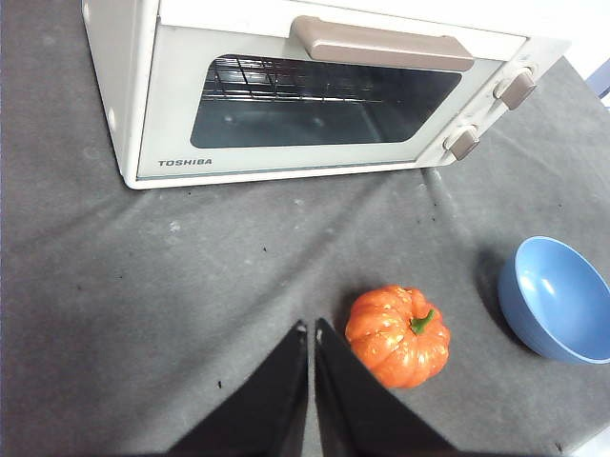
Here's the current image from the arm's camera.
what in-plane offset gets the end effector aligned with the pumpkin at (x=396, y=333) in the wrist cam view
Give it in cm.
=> right by 6.4 centimetres, down by 11.6 centimetres
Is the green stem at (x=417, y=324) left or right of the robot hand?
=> right
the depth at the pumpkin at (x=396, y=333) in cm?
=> ~32.6 centimetres
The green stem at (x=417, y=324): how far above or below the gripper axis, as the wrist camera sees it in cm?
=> down by 11.9 centimetres
